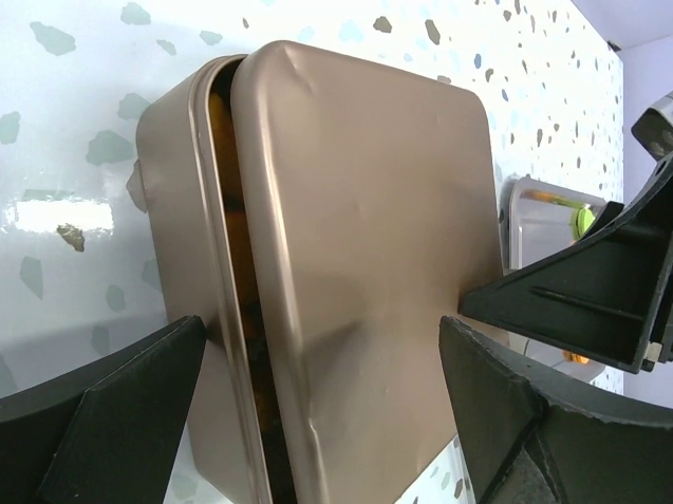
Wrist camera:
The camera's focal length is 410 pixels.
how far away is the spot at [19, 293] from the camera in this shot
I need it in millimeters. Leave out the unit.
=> 144
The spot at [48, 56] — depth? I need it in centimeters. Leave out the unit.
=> 15.0
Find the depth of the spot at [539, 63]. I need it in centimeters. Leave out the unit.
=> 46.3
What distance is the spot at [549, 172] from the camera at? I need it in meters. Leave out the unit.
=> 0.485
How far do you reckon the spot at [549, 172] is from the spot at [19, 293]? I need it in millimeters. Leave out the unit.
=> 512
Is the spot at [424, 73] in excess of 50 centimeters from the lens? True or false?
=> false
